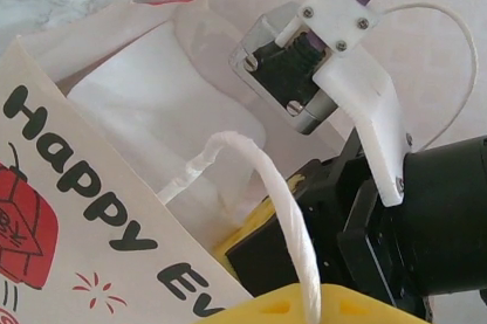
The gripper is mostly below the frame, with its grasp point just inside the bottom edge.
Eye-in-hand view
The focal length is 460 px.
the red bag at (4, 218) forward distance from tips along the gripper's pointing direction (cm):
7.4
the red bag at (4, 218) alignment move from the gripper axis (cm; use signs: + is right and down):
[-12.3, 3.3]
